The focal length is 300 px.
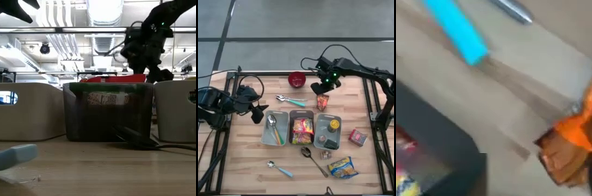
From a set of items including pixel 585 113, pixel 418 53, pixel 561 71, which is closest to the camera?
pixel 585 113

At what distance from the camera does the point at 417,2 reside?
254mm

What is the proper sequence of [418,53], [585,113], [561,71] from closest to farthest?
1. [585,113]
2. [561,71]
3. [418,53]

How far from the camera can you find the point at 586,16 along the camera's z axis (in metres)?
0.197

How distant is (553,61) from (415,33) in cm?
12.0

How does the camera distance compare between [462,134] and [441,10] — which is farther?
[462,134]

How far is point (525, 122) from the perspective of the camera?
9.32 inches

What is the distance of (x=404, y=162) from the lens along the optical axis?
20.0cm

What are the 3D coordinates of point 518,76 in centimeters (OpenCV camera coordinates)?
(1.9, -1.6, 22.9)

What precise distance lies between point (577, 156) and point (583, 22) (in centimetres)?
8.7

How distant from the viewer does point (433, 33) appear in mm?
254

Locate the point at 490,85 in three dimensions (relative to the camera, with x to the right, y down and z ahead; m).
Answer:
(-0.002, -0.010, 0.243)

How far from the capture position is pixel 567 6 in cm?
20.1

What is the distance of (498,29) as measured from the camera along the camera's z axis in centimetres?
22.8

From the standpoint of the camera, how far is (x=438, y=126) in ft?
0.822

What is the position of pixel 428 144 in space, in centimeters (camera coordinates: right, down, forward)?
(-4.8, 3.4, 22.3)

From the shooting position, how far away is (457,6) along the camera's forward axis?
237mm

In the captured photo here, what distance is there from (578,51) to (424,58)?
0.131 metres

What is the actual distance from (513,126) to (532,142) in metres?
0.020

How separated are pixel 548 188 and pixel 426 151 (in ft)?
0.335

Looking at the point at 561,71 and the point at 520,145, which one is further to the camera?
the point at 520,145

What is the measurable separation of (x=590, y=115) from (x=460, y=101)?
115 mm
